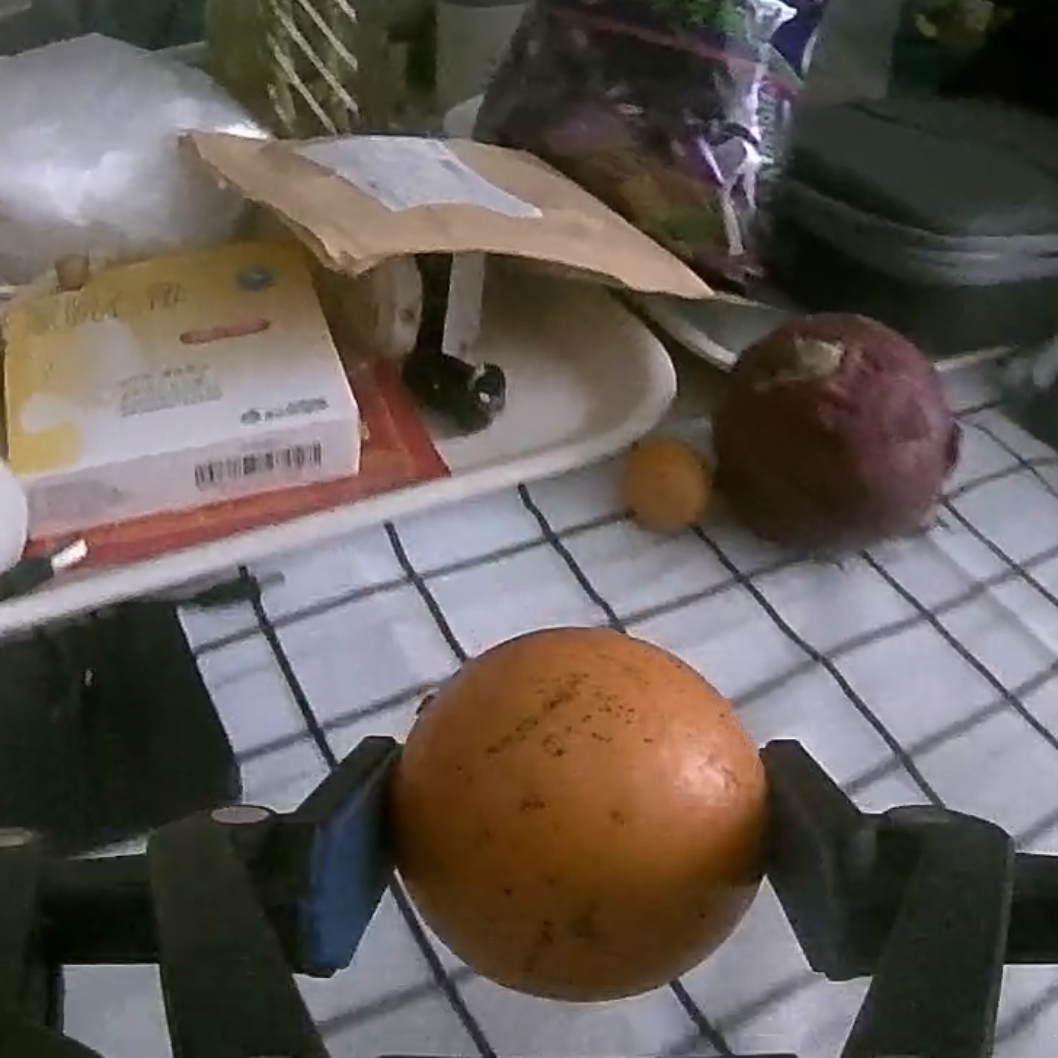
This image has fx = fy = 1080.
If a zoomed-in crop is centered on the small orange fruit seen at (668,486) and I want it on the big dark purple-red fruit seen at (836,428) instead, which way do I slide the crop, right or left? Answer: right
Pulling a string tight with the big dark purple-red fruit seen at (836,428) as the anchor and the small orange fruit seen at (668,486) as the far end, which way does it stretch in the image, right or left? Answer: left
